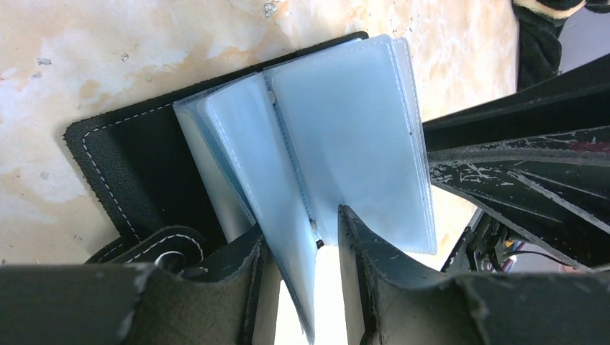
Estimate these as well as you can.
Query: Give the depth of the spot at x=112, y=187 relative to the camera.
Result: 10.6 cm.
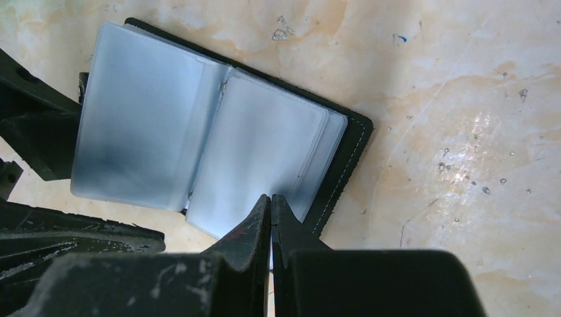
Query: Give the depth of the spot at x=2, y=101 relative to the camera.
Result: 13.3 cm.
